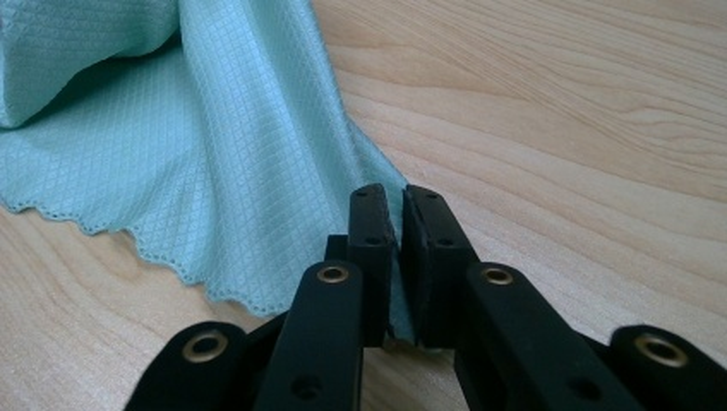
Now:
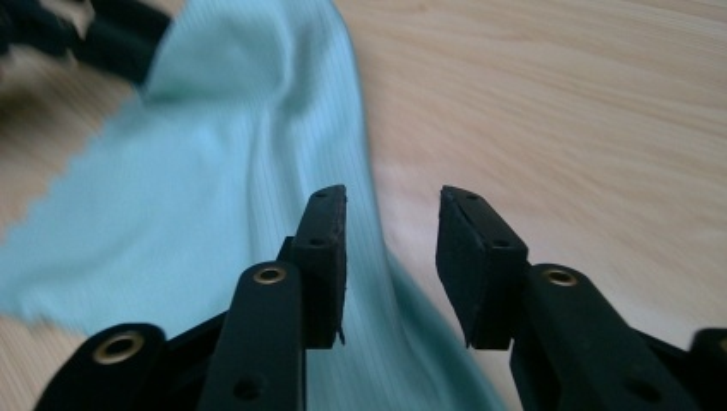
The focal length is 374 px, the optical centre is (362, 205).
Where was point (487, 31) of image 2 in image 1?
out of view
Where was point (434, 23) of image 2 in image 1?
out of view
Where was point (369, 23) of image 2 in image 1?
out of view
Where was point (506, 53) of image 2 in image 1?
out of view
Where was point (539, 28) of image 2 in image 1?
out of view
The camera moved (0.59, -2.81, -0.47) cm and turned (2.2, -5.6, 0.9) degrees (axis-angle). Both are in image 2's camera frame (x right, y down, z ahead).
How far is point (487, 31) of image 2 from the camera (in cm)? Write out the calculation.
Same point in image 1: out of view, so can't triangulate
Estimated depth: about 21.7 cm
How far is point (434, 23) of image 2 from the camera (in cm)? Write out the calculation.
Same point in image 1: out of view, so can't triangulate
Estimated depth: about 22.6 cm
